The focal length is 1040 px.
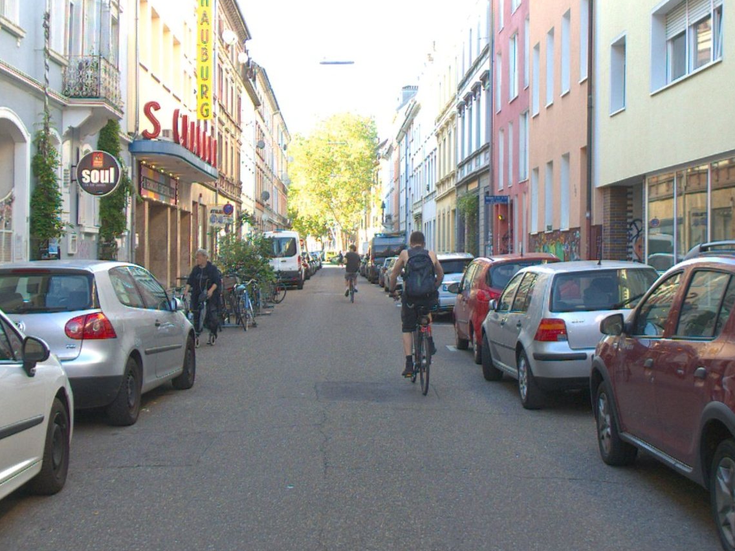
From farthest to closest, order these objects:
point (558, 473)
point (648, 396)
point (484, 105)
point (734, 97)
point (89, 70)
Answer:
point (484, 105) → point (89, 70) → point (734, 97) → point (558, 473) → point (648, 396)

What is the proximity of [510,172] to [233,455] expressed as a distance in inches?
1130

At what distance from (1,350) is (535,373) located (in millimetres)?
5957

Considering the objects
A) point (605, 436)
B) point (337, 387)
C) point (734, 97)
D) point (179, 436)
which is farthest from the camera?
point (734, 97)

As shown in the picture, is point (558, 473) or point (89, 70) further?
point (89, 70)

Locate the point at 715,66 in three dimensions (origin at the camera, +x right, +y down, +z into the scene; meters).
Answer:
(5.33, -3.06, 16.02)

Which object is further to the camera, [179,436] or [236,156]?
[236,156]

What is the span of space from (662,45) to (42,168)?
39.5ft

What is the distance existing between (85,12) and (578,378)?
17.6 metres

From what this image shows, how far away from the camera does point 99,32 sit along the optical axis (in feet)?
84.5

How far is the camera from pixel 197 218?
45013mm

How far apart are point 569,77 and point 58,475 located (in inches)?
854

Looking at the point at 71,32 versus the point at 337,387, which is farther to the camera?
the point at 71,32

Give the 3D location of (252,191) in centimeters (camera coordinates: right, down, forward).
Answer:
(-819, -575, 7425)

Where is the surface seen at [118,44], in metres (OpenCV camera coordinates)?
(-5.82, -5.14, 24.25)

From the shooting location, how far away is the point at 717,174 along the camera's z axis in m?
20.0

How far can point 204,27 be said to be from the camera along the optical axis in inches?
1634

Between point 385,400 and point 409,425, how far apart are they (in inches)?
69.9

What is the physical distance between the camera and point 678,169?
18.1 metres

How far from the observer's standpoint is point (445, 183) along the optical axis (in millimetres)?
56985

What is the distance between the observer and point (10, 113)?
1883 cm

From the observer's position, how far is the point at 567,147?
2601 cm

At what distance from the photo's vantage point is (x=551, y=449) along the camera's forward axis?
8.54 meters
